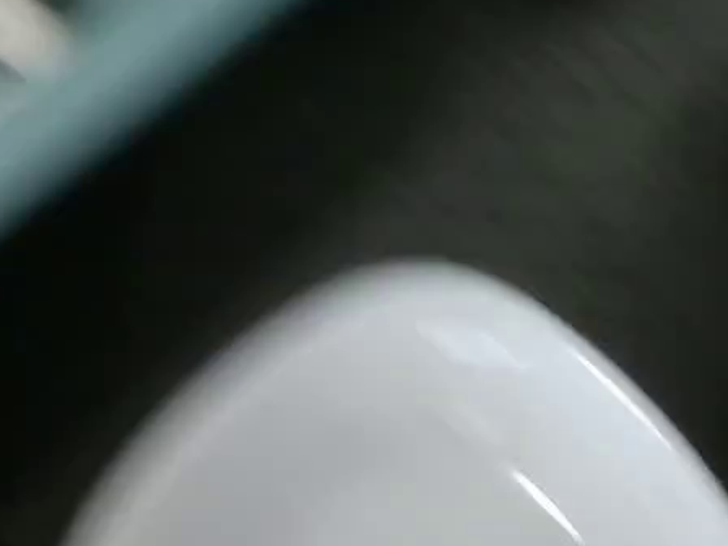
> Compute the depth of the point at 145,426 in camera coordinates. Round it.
That's 33 cm.
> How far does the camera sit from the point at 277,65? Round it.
Roughly 35 cm.
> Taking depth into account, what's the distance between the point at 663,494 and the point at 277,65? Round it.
About 13 cm, straight-line.
